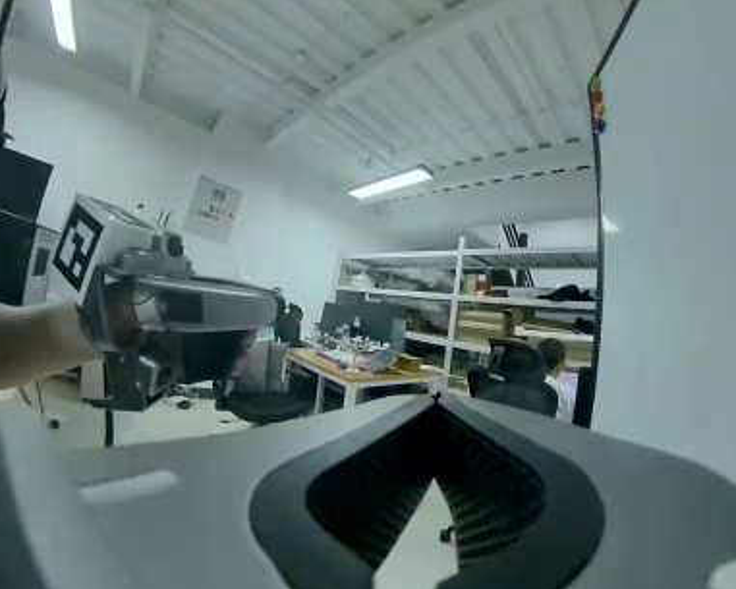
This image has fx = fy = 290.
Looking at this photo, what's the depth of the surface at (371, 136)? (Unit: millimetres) 2672 mm
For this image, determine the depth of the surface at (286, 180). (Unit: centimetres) 322.3 cm
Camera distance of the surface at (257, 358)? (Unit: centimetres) 209.4 cm
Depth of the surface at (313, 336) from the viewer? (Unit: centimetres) 314.2 cm
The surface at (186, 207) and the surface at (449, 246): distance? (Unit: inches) 130.2 in
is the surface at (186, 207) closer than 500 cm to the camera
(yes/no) Yes
